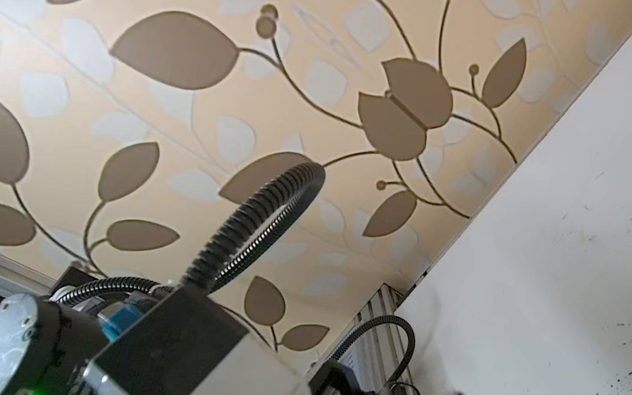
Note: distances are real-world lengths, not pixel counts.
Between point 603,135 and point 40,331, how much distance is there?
564 mm

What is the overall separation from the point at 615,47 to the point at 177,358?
30.20 inches

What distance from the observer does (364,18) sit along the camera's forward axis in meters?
0.577

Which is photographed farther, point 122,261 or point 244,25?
point 122,261

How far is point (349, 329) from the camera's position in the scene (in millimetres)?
761

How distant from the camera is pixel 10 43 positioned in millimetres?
607

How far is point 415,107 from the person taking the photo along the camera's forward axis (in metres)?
0.624

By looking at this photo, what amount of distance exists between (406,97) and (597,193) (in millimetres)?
311

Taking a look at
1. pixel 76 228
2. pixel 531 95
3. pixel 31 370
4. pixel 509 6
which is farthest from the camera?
pixel 76 228

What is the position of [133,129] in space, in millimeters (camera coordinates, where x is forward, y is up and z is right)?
(645, 91, -245)

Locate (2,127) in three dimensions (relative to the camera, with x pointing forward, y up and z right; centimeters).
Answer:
(64.8, 8.8, -40.0)

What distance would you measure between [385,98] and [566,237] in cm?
32.9

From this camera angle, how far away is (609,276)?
0.357 m

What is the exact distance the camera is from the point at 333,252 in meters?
0.722

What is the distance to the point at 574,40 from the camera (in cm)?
57.9

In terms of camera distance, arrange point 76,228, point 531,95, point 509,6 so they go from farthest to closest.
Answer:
point 76,228 → point 531,95 → point 509,6

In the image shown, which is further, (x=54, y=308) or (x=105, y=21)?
(x=105, y=21)

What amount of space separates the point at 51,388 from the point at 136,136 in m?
0.520

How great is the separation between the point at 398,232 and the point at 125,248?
438mm

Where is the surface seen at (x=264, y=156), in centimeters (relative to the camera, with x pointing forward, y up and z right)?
(65.7, 6.1, -7.1)

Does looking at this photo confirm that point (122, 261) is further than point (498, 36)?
Yes

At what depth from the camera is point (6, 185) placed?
68.1 cm

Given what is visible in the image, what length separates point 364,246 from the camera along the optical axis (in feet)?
2.356
